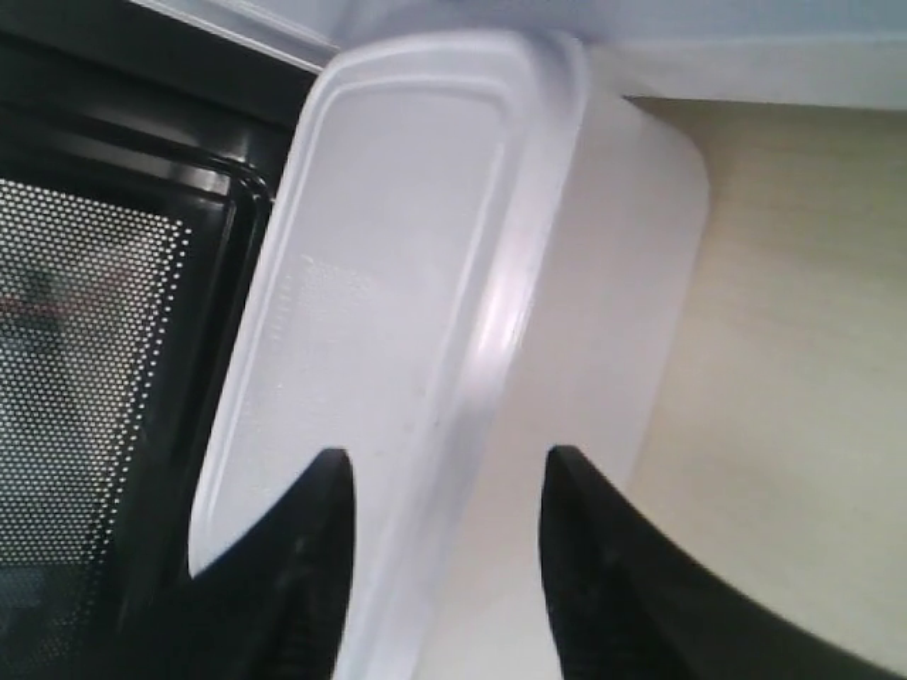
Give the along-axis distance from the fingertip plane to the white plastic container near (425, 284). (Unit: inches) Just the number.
2.2
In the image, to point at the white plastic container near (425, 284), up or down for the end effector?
up
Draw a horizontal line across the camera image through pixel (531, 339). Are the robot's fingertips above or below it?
below
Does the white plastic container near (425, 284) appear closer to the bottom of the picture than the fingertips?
no
